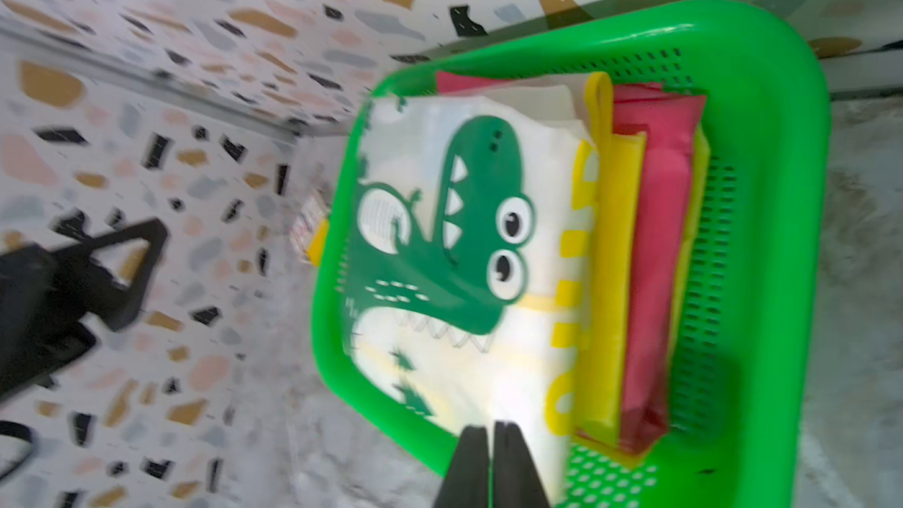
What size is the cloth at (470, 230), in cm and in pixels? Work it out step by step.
Real size ≈ 18.8 cm
Edges: (449, 431), (485, 98)
Size in pixels = √((485 - 449)² + (431 - 98)²) = 335 px
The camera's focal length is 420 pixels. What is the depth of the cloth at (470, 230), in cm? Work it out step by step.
Distance from the camera = focal length · real size / size in pixels = 420 · 18.8 / 335 = 23.6 cm
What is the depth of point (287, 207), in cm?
71.4
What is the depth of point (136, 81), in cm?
61.5
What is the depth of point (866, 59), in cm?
25.4
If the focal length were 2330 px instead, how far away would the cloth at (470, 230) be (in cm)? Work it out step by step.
Distance from the camera = focal length · real size / size in pixels = 2330 · 18.8 / 335 = 130.8 cm
